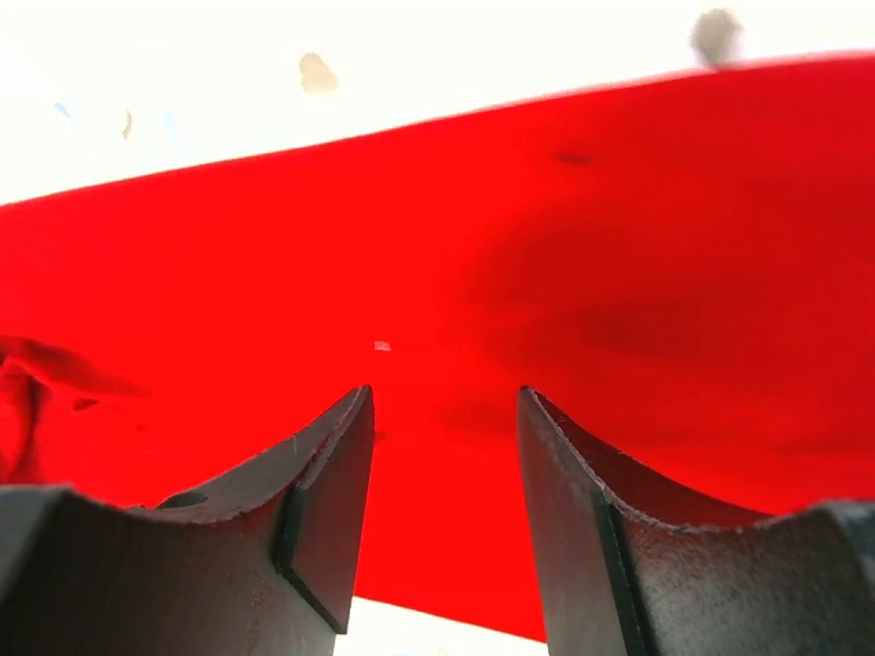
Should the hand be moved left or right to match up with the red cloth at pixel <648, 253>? right
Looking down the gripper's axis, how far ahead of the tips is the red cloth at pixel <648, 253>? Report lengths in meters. about 0.030 m
